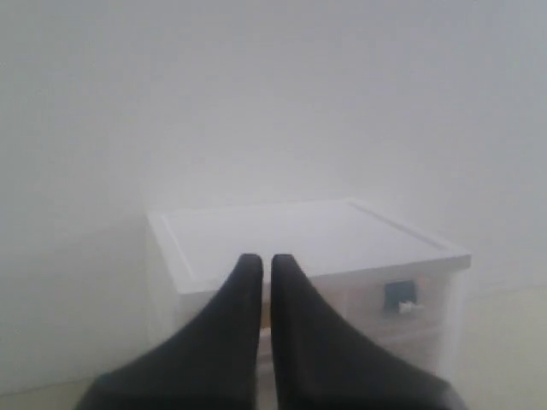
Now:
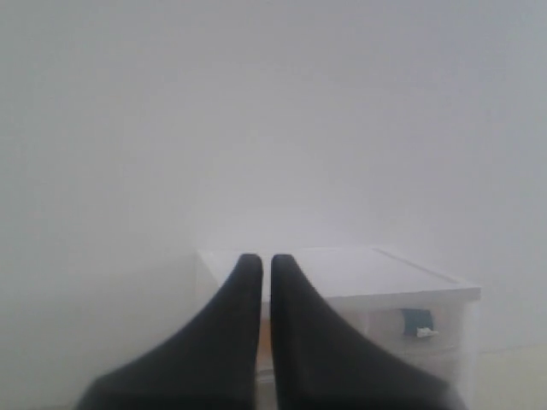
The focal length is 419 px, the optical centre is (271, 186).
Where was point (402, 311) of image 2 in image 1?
[383, 283]
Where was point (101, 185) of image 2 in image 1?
[15, 134]
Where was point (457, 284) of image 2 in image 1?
[446, 251]
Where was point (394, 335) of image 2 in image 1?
[374, 311]
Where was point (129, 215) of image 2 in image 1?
[56, 171]
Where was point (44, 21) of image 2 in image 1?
out of view
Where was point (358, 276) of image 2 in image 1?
[334, 243]
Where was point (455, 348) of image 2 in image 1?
[439, 320]
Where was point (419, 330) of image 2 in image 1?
[401, 305]
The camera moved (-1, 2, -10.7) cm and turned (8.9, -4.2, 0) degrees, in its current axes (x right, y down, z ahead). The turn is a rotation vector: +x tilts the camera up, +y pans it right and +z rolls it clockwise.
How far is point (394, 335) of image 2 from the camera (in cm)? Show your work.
Match in image 1: (374, 311)
Lens distortion: small
Corrected for the turn = (374, 311) rotated by (-8.9, 4.2, 0) degrees = (415, 390)
Disparity in y = 390 - 335 = 55 px
Pixels from centre = 390 - 186 = 204 px
Depth = (focal length * move down - pixels from centre * move ahead) / disparity = (419 * 2 - 204 * (-10.7)) / 55 = (838 - (-2182.8)) / 55 = 3020.8 / 55 = 54.9 cm
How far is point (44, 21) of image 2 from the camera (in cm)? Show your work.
Match in image 1: out of view, so can't triangulate
Depth ~ 58.8 cm
